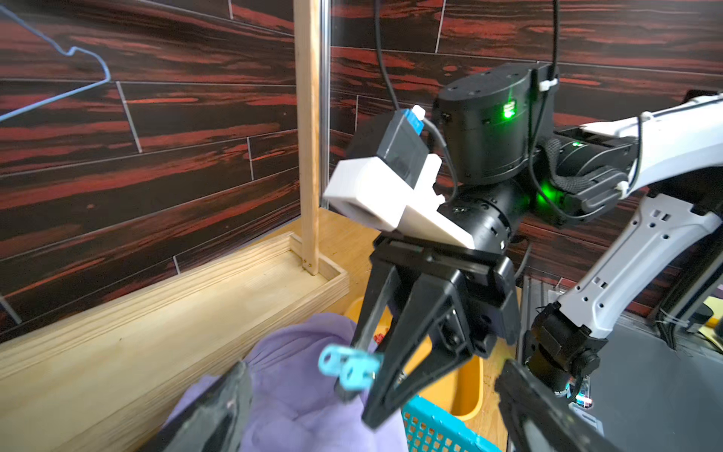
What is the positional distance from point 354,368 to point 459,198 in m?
0.139

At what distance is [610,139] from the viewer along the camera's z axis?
212 millimetres

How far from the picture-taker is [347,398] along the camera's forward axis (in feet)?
0.485

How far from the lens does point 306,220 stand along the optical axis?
1.809 ft

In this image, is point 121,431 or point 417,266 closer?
point 417,266

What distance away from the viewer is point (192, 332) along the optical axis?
1.517 ft

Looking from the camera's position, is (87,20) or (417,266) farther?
(87,20)

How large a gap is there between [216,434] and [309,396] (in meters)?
0.200

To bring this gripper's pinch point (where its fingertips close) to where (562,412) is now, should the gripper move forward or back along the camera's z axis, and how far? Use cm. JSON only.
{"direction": "back", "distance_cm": 2.9}

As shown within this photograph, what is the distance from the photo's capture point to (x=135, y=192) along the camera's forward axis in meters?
0.480

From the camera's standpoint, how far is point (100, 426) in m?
0.304

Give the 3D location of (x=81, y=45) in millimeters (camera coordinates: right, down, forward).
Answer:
(-422, -250, 370)

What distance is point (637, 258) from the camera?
33.5cm

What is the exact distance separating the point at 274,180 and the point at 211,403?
0.752m

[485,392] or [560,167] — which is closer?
[560,167]

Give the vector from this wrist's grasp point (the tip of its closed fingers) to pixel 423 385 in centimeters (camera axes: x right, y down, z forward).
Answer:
(3.3, 4.1, 6.3)

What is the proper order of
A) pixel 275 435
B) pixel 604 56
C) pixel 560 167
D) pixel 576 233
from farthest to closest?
1. pixel 576 233
2. pixel 604 56
3. pixel 275 435
4. pixel 560 167

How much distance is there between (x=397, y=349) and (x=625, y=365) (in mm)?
632

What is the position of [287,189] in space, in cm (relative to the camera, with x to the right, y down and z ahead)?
(-27.1, -11.9, 82.5)

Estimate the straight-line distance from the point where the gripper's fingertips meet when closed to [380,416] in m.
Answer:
0.064

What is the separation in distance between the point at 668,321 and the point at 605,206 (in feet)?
2.159

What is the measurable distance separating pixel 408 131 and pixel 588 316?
417mm

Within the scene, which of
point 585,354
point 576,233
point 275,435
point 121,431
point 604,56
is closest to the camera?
point 275,435

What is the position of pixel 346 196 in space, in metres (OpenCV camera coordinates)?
(-0.010, -0.013, 0.111)

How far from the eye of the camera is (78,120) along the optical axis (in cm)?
38.9

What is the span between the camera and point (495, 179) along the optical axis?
18.1 cm

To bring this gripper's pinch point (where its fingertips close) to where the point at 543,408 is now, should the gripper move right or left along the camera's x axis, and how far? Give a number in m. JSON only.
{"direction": "right", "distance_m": 0.047}
